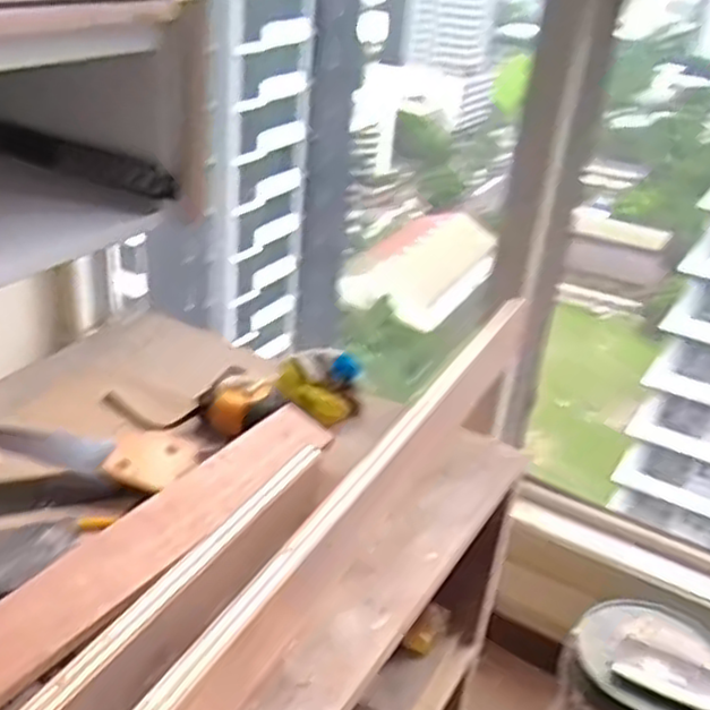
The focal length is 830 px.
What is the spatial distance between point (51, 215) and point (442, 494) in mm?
613

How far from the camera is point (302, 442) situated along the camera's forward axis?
71.8cm

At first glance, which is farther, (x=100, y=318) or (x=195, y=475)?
(x=100, y=318)

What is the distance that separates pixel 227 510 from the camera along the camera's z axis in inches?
25.65

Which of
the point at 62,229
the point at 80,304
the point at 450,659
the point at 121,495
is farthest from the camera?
the point at 80,304

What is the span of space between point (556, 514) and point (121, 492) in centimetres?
69.2

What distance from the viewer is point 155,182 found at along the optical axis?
94.1cm

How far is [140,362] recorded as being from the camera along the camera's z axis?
0.91 meters

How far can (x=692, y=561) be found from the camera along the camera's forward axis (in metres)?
1.10

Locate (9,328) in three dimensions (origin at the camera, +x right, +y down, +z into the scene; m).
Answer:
(-0.628, -0.047, 1.465)

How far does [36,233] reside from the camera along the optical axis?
3.371ft

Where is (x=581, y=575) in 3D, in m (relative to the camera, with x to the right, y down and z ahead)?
(0.304, 0.299, 1.127)

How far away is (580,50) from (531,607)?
28.41 inches

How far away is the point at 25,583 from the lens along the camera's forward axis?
571 millimetres

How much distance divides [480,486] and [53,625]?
400mm

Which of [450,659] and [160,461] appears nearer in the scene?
[160,461]

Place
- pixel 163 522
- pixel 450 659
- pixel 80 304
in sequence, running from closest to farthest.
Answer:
pixel 163 522, pixel 450 659, pixel 80 304

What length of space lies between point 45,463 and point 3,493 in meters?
0.04

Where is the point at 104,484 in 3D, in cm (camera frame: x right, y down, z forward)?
(-21.0, 10.8, 67.7)

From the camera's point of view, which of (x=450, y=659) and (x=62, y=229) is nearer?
(x=450, y=659)

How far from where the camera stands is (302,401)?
81.5 cm

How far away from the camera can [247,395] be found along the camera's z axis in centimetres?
79.3
